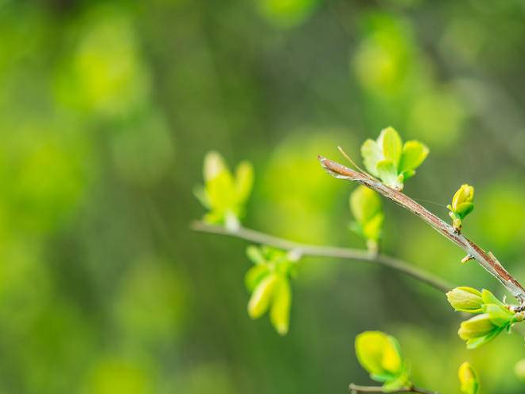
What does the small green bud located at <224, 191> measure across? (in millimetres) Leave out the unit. 12
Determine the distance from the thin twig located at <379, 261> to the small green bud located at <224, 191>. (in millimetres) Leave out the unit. 39
